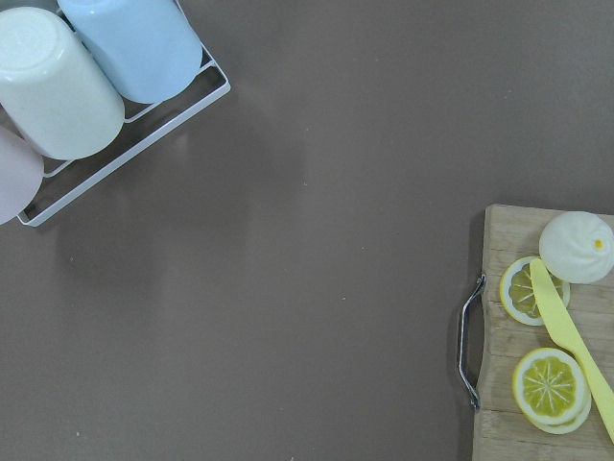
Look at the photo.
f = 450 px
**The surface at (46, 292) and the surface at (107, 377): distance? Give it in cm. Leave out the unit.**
9.6

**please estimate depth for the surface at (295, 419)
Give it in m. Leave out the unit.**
0.387

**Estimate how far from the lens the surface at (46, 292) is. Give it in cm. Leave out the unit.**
40.5

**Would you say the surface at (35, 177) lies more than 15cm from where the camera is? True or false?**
true

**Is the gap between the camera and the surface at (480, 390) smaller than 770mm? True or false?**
true

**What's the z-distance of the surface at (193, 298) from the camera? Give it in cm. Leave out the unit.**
40.2

